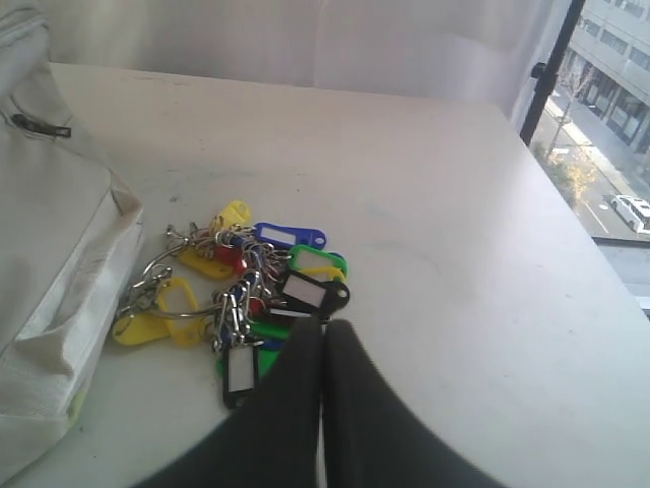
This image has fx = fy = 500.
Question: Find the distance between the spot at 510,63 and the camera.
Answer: roughly 783 mm

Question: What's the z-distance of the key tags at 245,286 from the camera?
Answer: roughly 332 mm

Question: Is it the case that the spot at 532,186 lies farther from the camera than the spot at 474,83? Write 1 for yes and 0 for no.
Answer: 0

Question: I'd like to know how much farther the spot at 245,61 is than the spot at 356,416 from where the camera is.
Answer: roughly 673 mm

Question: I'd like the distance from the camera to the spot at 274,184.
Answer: roughly 489 mm

